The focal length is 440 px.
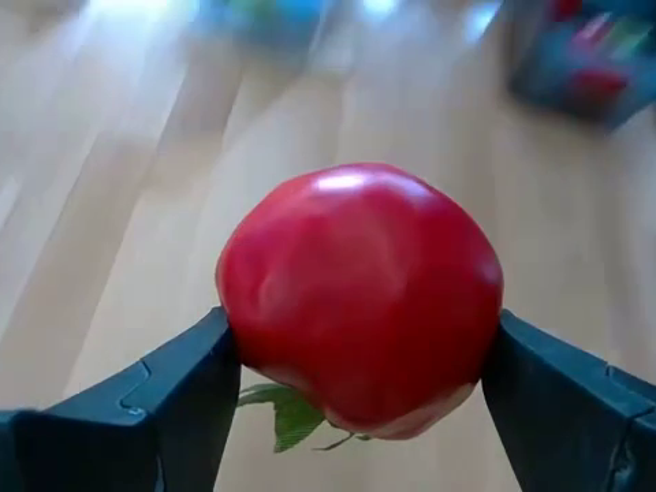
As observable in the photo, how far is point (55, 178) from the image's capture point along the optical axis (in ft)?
1.057

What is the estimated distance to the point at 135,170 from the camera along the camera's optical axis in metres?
0.336

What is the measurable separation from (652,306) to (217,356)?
0.398 m

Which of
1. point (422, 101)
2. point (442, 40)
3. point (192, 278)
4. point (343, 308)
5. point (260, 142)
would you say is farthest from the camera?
point (442, 40)

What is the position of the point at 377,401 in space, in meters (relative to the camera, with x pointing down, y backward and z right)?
(0.030, -0.086, 0.010)

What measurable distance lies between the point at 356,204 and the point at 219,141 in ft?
0.968

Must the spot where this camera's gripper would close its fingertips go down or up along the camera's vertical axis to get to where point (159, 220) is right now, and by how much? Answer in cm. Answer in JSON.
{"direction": "up", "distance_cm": 3.9}

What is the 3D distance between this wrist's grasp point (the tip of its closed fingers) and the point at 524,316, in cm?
26.6

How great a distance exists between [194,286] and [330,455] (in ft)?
0.465

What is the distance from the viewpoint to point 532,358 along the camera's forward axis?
77mm

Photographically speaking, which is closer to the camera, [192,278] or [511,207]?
[192,278]

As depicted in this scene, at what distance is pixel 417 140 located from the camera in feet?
1.290

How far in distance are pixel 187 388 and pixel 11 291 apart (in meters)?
0.282

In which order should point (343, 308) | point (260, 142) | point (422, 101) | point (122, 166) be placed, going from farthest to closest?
point (422, 101) > point (260, 142) > point (122, 166) > point (343, 308)

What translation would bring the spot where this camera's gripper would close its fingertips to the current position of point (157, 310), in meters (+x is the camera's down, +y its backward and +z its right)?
(0.023, -0.183, -0.122)

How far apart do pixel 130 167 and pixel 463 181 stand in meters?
0.271

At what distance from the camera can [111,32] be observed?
39.3 cm

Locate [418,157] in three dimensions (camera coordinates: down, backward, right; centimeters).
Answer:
(-7.6, -38.5, 7.8)

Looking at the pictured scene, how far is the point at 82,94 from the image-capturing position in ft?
1.176

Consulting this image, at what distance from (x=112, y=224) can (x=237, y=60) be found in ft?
0.623

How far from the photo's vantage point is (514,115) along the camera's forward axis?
0.427 m

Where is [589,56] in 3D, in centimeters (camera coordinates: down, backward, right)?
(-15.8, -36.9, 21.8)

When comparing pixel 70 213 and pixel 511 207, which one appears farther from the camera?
pixel 511 207

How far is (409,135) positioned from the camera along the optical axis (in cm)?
39.4

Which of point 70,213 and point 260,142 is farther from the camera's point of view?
point 260,142

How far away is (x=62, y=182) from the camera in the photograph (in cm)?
32.2

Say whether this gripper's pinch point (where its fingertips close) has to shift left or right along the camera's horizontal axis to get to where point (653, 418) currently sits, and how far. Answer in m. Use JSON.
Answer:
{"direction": "right", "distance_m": 0.033}
